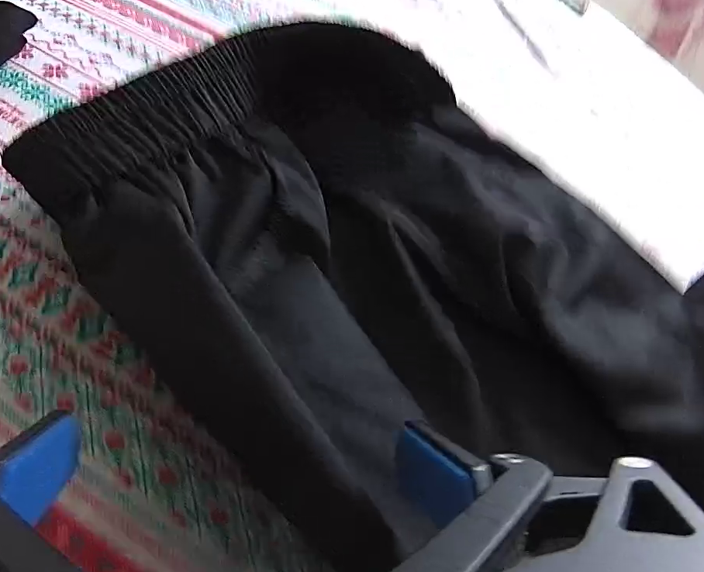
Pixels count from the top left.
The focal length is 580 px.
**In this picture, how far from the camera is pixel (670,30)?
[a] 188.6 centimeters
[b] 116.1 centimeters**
[a] 188.6 centimeters

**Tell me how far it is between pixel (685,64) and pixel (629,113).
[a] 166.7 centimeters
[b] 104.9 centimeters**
[a] 166.7 centimeters

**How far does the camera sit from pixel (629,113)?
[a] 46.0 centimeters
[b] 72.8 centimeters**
[b] 72.8 centimeters

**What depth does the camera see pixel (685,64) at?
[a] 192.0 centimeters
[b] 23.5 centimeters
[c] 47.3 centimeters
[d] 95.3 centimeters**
[a] 192.0 centimeters

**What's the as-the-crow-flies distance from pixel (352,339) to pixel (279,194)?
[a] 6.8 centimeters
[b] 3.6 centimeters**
[a] 6.8 centimeters

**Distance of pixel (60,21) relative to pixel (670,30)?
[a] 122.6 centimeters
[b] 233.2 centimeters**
[b] 233.2 centimeters

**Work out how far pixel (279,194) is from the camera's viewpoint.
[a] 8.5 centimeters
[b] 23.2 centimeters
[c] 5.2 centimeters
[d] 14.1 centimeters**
[b] 23.2 centimeters

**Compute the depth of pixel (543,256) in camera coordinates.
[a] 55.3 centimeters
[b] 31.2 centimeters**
[b] 31.2 centimeters

